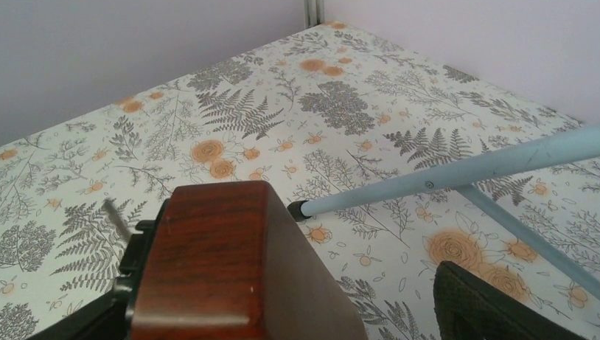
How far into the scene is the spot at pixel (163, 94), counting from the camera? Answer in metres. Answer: 0.491
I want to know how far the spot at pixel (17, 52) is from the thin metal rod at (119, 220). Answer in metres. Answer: 0.321
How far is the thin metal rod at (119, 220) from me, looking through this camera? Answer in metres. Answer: 0.313
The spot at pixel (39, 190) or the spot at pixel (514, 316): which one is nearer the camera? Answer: spot at pixel (514, 316)
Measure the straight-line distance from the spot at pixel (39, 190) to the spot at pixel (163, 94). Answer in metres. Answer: 0.211
